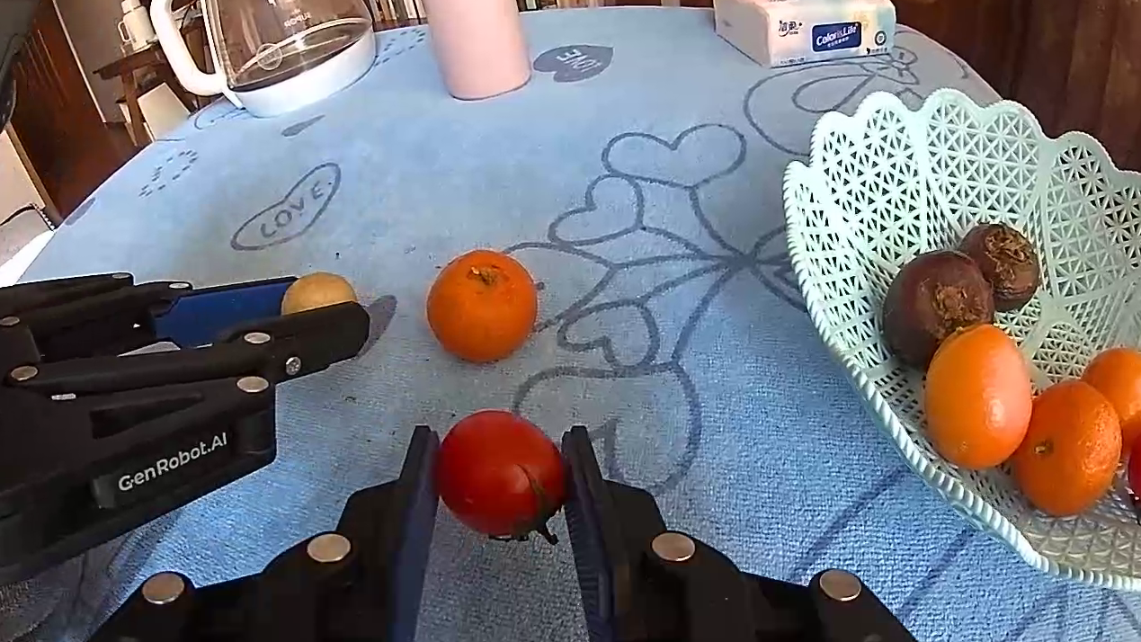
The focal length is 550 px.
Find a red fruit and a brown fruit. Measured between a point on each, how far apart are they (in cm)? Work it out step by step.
Red fruit: pixel (499, 473), depth ~ 10.6 cm
Brown fruit: pixel (939, 295), depth ~ 13.7 cm
Difference across the image ~ 14.8 cm
Depth difference = 13.7 - 10.6 = 3.1 cm
Straight-line distance = sqrt(difference across the image**2 + depth difference**2) = sqrt(14.8**2 + 3.1**2) = 15.1 cm
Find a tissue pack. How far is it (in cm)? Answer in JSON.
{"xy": [794, 6], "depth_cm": 30.3}
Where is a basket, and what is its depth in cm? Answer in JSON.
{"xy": [894, 181], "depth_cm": 18.2}
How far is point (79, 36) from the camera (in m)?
3.255
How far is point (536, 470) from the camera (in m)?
0.107
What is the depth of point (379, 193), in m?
0.301
